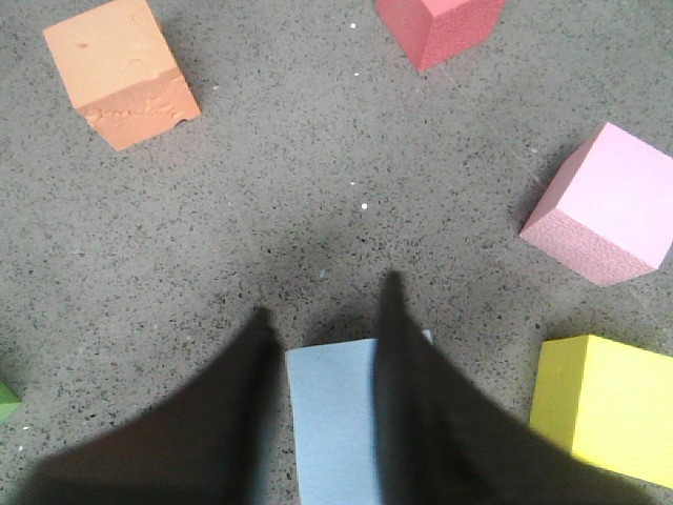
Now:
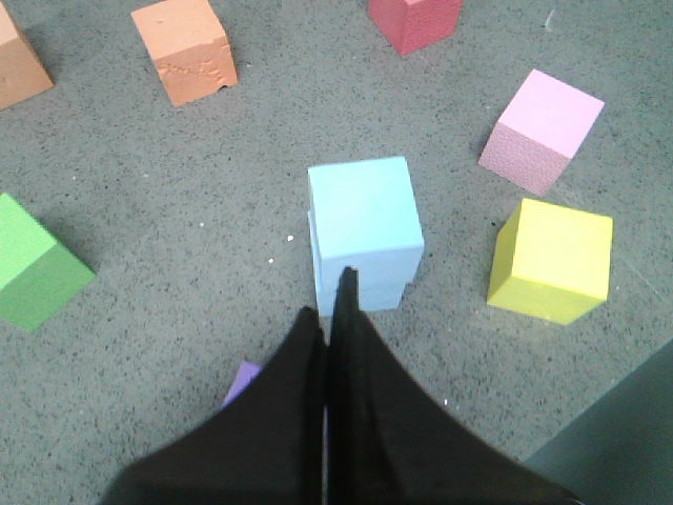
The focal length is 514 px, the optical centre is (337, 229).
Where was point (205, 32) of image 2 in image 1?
[148, 61]
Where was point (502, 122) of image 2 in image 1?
[561, 209]
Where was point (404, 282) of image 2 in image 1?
hidden
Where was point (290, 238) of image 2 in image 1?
hidden
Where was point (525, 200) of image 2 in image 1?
[594, 336]
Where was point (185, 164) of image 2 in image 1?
[133, 237]
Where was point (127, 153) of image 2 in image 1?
[57, 220]
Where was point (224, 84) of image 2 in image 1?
[182, 118]
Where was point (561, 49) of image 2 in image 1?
[633, 62]
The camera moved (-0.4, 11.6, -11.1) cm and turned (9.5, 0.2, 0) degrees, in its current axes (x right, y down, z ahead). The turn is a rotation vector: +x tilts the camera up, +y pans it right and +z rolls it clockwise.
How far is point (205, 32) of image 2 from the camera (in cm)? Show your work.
Same point in image 1: (148, 61)
Lens distortion: small
With the camera's turn undone = (148, 61) rotated by (-9.5, -0.2, 0) degrees = (153, 151)
Parallax in y = 151 - 32 = 119 px
Pixels from centre = 151 - 229 = -78 px
Depth = (focal length * move down - pixels from centre * move ahead) / parallax = (514 * 11.6 - (-78) * (-11.1)) / 119 = (5962.4 - 865.8) / 119 = 5096.6 / 119 = 42.8 cm
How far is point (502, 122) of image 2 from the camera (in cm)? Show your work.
Same point in image 1: (561, 209)
Lens distortion: small
With the camera's turn undone = (561, 209) rotated by (-9.5, -0.2, 0) degrees = (560, 295)
Parallax in y = 295 - 122 = 173 px
Pixels from centre = 295 - 229 = 66 px
Depth = (focal length * move down - pixels from centre * move ahead) / parallax = (514 * 11.6 - 66 * (-11.1)) / 173 = (5962.4 - (-732.6)) / 173 = 6695 / 173 = 38.7 cm
